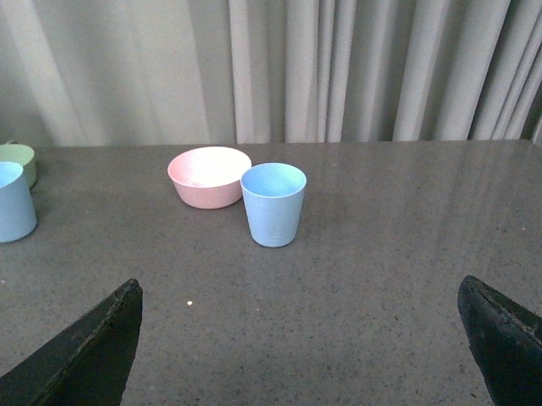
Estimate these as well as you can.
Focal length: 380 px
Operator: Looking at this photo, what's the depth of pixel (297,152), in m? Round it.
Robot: About 0.69 meters.
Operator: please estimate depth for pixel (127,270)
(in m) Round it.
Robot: About 0.44 meters.
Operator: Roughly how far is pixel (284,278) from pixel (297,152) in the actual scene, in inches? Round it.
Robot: ~13 inches
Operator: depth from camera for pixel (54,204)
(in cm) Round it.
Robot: Around 55 centimeters.
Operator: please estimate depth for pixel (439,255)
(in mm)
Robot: 456 millimeters or so.
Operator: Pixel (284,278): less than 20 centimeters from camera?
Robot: no
